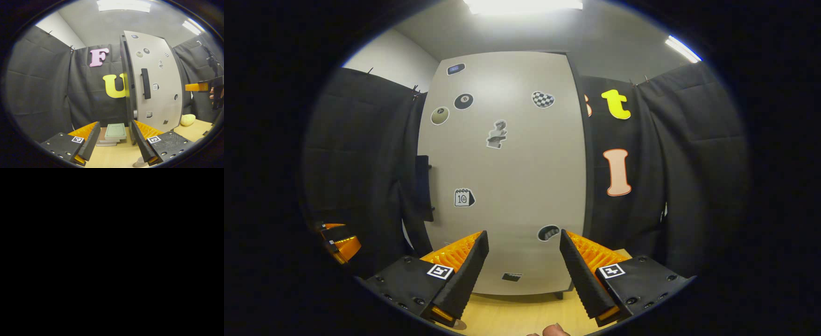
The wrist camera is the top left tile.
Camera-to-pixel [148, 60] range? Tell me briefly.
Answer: About 37.2 cm.
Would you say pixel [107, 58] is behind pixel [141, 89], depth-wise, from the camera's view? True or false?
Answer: True.
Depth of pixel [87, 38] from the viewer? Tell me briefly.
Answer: Roughly 199.9 cm.
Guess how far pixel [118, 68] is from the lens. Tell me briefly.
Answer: About 99.1 cm from the camera.
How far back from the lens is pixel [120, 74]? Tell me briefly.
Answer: That's 96.6 cm.
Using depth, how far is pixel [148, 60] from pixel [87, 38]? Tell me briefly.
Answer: Somewhere around 253.9 cm.
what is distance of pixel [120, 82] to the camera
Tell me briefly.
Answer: It's about 94.1 cm away.
